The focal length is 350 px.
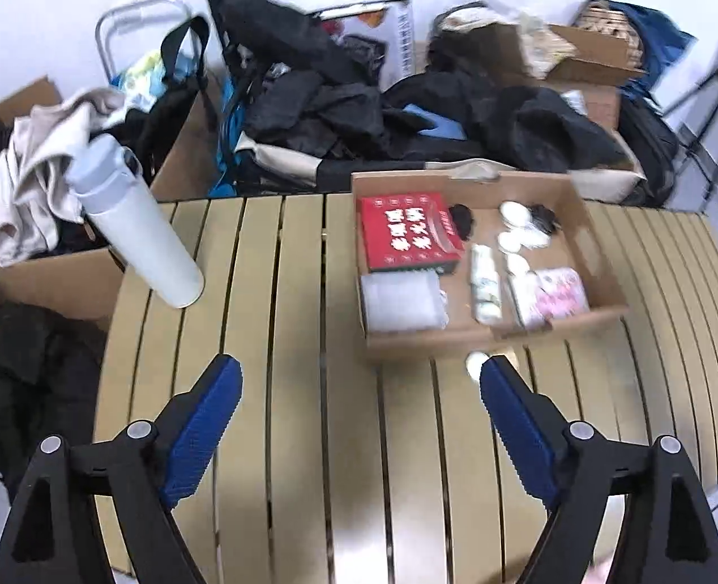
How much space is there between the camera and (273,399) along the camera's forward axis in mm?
343

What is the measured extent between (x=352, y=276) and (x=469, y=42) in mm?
576

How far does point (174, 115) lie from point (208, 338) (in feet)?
1.31

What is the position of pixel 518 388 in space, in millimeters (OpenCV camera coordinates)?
(45, 28, 88)

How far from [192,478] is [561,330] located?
35.3 cm

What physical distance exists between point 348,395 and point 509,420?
0.898 feet

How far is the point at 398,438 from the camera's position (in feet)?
1.07

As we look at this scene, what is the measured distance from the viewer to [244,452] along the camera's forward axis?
31.5cm

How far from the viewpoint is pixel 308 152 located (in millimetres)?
513

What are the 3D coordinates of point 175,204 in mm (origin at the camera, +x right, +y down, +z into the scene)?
(-280, -128, 465)

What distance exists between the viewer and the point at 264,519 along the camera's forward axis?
28.4cm

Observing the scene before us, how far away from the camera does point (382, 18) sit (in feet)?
1.88

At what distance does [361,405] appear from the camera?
0.34 meters

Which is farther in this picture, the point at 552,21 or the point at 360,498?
the point at 552,21

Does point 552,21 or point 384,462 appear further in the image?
point 552,21

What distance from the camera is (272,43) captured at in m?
0.49

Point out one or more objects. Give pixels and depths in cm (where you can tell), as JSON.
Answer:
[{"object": "box", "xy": [475, 337], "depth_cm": 30.3}, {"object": "cap", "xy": [477, 365]}]

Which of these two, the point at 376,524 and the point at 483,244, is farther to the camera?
the point at 483,244
